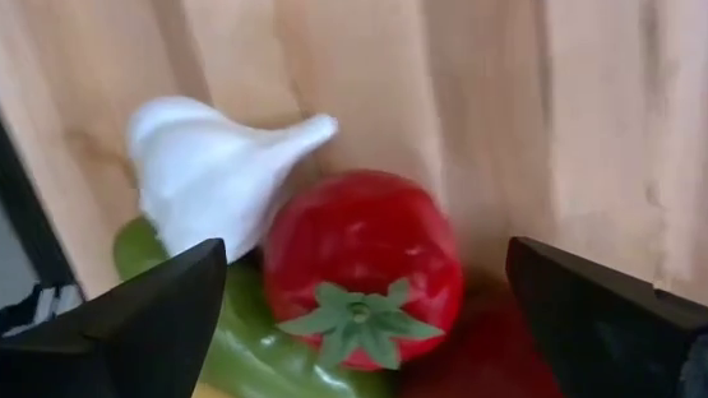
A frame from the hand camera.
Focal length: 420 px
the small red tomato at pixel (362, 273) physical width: 7 centimeters.
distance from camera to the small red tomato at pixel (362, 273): 12 centimeters.
